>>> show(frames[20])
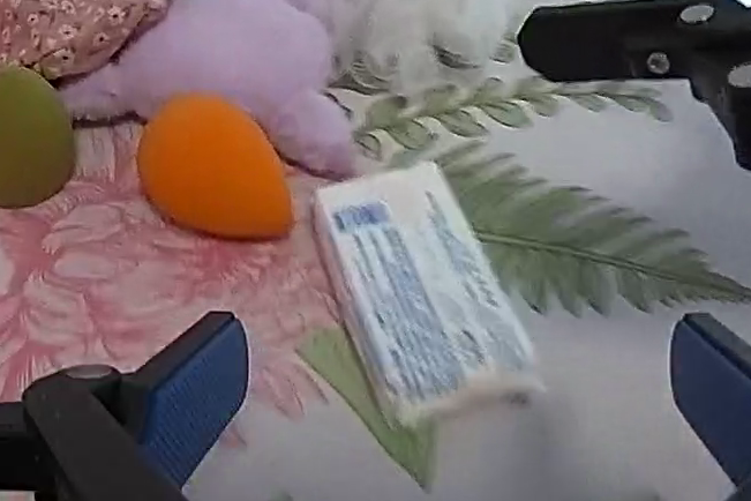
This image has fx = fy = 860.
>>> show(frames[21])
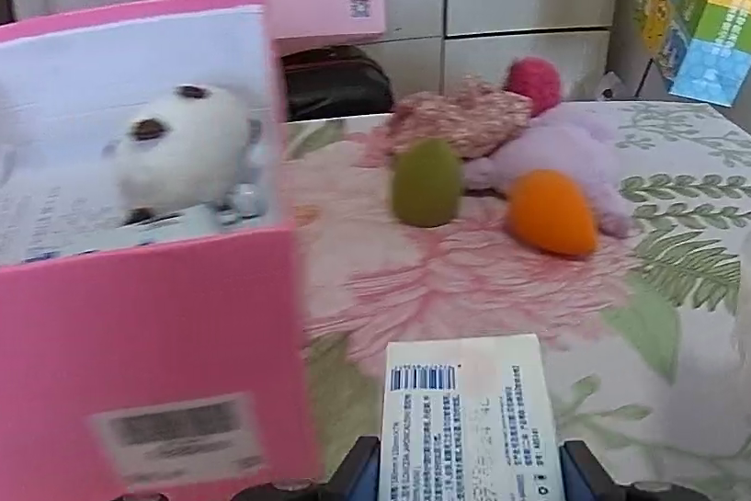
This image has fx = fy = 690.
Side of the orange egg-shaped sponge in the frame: right.
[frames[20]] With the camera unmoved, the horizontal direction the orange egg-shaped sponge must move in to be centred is right.
